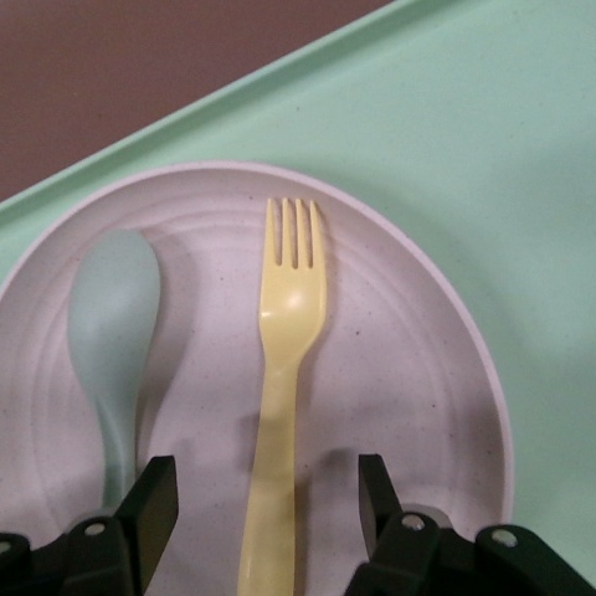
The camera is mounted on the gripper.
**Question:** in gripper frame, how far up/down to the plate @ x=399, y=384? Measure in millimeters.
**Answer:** Up: 29 mm.

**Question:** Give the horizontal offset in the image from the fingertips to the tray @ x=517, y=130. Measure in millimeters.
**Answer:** Right: 86 mm.

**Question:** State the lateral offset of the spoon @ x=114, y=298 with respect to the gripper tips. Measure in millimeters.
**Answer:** Left: 54 mm.

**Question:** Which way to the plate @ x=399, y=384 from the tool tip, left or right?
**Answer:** Right.

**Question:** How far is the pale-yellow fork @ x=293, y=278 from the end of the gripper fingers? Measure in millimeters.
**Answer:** 68 mm.

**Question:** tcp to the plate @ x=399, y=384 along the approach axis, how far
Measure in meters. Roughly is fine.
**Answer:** 0.01 m.

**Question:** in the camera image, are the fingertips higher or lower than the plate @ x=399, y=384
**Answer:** Lower.

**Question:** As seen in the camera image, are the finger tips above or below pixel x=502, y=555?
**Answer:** Above.

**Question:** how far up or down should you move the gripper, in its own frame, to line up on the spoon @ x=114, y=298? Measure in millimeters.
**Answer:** Up: 59 mm.

